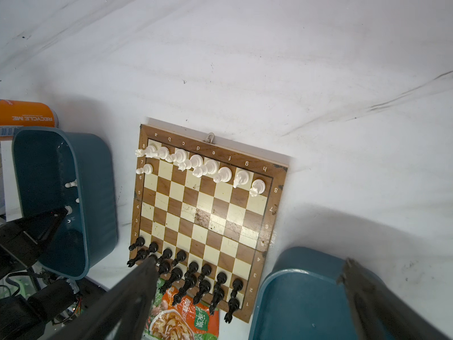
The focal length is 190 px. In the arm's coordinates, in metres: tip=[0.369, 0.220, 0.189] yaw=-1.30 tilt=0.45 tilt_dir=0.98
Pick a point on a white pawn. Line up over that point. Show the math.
White pawn: at (223, 176)
Spot straight below the gripper: (284, 186)
Offset right in the image ≈ -0.078 m
Offset up in the image ≈ 0.011 m
Image right, in the arm's axes = (cos(yaw), sin(yaw)) = (cos(-1.30), sin(-1.30)) = (0.267, -0.964)
Image up, in the arm's axes = (-sin(yaw), cos(yaw)) = (0.964, 0.267)
Move = offset right × image right + offset up × image up = -0.078 × (0.267, -0.964) + 0.011 × (0.964, 0.267) = (-0.010, 0.078) m
New position = tip + move = (0.369, 0.220) + (-0.010, 0.078) = (0.359, 0.298) m
Length of the move = √((-0.010)² + 0.078²) = 0.079 m
Lined up before moving (within 0.02 m)? 0.079 ≥ 0.02, so no
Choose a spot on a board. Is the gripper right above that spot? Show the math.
Board: at (193, 215)
Spot straight below the gripper: (284, 186)
Offset right in the image ≈ -0.139 m
Offset up in the image ≈ -0.055 m
Image right, in the arm's axes = (cos(yaw), sin(yaw)) = (cos(-1.30), sin(-1.30)) = (0.267, -0.964)
Image up, in the arm's axes = (-sin(yaw), cos(yaw)) = (0.964, 0.267)
Move = offset right × image right + offset up × image up = -0.139 × (0.267, -0.964) + (-0.055) × (0.964, 0.267) = (-0.090, 0.119) m
New position = tip + move = (0.369, 0.220) + (-0.090, 0.119) = (0.279, 0.339) m
Length of the move = √((-0.090)² + 0.119²) = 0.149 m
Lined up (within 0.02 m)? 0.149 ≥ 0.02, so no
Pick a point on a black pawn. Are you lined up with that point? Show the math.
Black pawn: at (140, 241)
Spot straight below the gripper: (284, 186)
Offset right in the image ≈ -0.244 m
Offset up in the image ≈ -0.110 m
Image right, in the arm's axes = (cos(yaw), sin(yaw)) = (cos(-1.30), sin(-1.30)) = (0.267, -0.964)
Image up, in the arm's axes = (-sin(yaw), cos(yaw)) = (0.964, 0.267)
Move = offset right × image right + offset up × image up = -0.244 × (0.267, -0.964) + (-0.110) × (0.964, 0.267) = (-0.171, 0.206) m
New position = tip + move = (0.369, 0.220) + (-0.171, 0.206) = (0.198, 0.426) m
Length of the move = √((-0.171)² + 0.206²) = 0.268 m
Lined up (within 0.02 m)? 0.268 ≥ 0.02, so no
